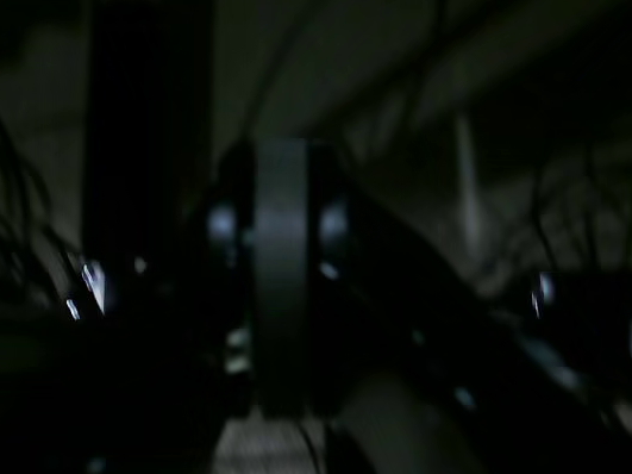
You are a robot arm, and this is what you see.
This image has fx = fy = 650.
> Pixel <266, 68>: more than 1 m from the lens or not?
Nope
> Checking: how far is pixel <494, 117> from my camera right now? Report lengths in meters. Round it.
0.49
> What is the depth value of pixel <480, 210>? Report lengths in meters. Round it.
0.48
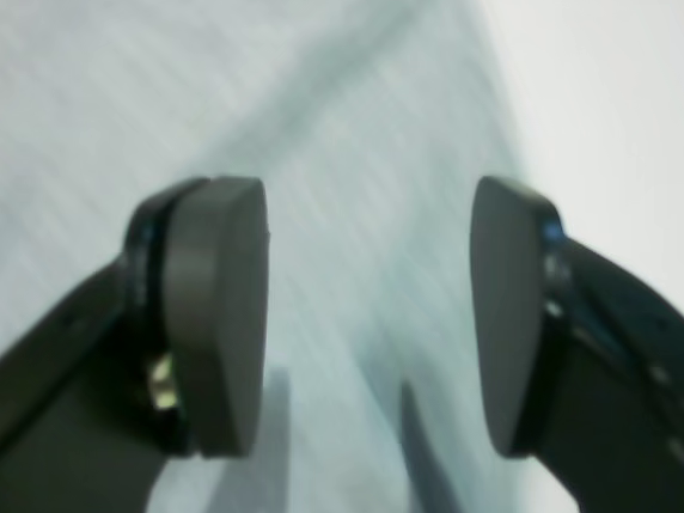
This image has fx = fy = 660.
> Pixel <341, 62>: more than 0.5 m from the lens or not?
Nope
> Checking: how far is pixel <63, 75> from my camera right now? Report lengths in meters. Round it.
0.27
> What is the depth value of pixel <14, 315>? Report lengths in meters. Round it.
0.25
